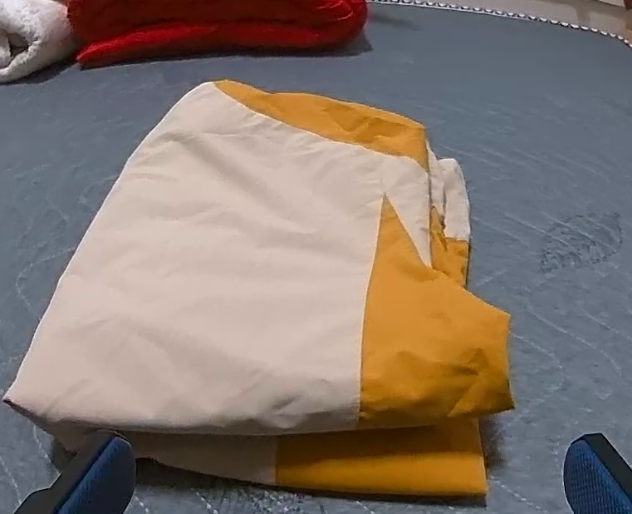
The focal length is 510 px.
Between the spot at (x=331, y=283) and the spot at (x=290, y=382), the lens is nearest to the spot at (x=290, y=382).
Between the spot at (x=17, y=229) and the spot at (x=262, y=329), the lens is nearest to the spot at (x=262, y=329).
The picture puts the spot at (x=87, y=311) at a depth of 11.6in.
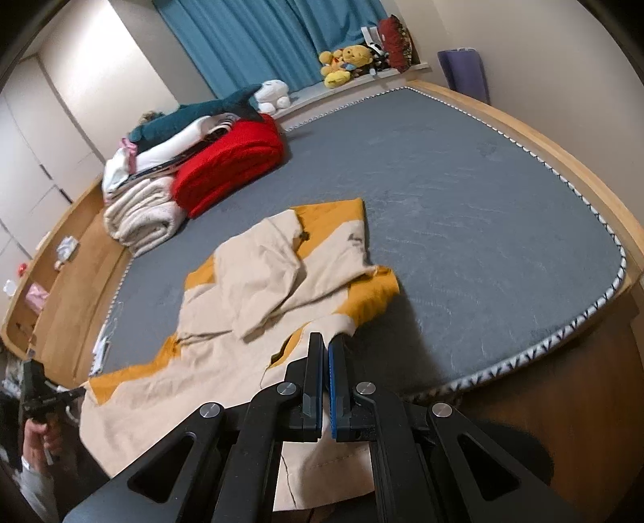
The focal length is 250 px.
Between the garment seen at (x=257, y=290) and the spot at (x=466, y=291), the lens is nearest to the spot at (x=466, y=291).
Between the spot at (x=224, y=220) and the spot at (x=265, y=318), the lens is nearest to the spot at (x=265, y=318).
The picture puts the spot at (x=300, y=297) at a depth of 19.1in.
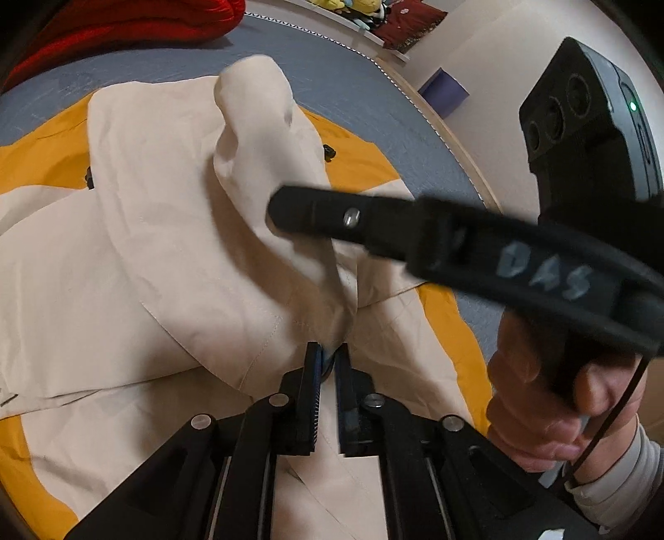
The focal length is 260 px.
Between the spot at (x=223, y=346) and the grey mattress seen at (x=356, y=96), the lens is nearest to the spot at (x=223, y=346).
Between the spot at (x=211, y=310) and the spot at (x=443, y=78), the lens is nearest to the spot at (x=211, y=310).
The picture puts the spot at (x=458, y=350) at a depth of 13.0in.
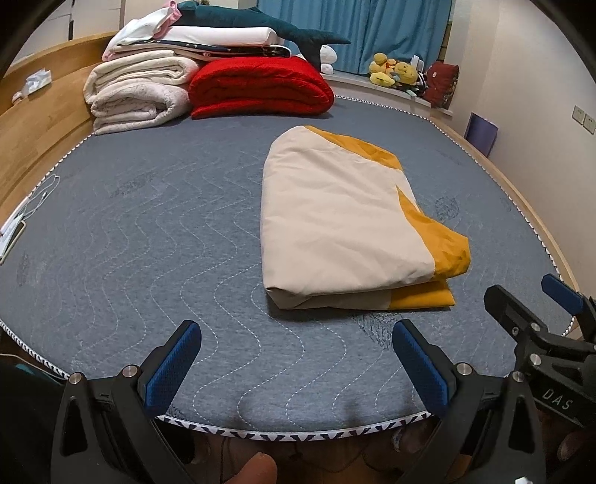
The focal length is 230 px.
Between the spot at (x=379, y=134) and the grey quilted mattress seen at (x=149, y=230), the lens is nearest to the grey quilted mattress seen at (x=149, y=230).
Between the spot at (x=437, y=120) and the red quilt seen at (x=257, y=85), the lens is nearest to the red quilt seen at (x=257, y=85).
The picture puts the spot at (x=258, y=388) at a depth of 8.6in.
